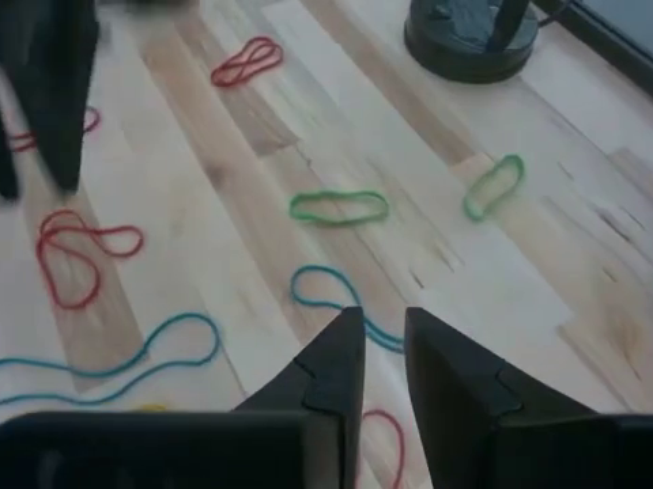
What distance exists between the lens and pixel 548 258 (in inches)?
12.70

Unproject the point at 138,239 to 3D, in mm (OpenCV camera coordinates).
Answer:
(-138, -3, 330)

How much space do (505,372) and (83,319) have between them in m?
0.300

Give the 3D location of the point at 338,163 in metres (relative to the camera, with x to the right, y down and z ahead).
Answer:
(0.010, -0.067, 0.365)

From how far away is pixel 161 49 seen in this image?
43.5 centimetres

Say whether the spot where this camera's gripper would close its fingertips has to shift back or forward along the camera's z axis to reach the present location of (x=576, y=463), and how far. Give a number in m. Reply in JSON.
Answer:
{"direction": "back", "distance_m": 0.068}

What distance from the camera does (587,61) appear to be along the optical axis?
1.411 ft

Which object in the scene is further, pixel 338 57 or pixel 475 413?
pixel 338 57

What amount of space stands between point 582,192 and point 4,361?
436mm

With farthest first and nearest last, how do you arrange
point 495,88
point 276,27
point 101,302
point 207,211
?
point 276,27 → point 495,88 → point 207,211 → point 101,302

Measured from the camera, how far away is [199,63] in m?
0.425

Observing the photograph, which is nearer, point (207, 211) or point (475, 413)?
point (475, 413)

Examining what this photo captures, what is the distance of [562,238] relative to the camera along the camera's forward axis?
0.331 metres

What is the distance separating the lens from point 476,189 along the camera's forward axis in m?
0.353

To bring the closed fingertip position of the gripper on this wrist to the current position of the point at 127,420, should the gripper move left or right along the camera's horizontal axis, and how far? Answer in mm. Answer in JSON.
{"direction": "left", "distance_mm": 31}

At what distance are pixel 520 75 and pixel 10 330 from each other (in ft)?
1.541

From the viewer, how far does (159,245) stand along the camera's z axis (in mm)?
327

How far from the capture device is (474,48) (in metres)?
0.394

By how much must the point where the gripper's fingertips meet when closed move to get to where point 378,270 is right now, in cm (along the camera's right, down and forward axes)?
(2.3, 0.0, 20.9)

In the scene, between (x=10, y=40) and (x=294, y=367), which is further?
(x=10, y=40)

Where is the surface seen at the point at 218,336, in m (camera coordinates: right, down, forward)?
(-0.071, 0.061, 0.293)

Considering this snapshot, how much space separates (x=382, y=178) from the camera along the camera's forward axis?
0.358 metres

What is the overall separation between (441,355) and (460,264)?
255mm

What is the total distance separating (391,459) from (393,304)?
9.8cm

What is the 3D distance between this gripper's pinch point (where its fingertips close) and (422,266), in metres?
0.217

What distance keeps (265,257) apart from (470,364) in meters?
0.259

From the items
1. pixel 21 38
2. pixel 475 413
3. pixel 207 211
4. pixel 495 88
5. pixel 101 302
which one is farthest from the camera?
pixel 495 88
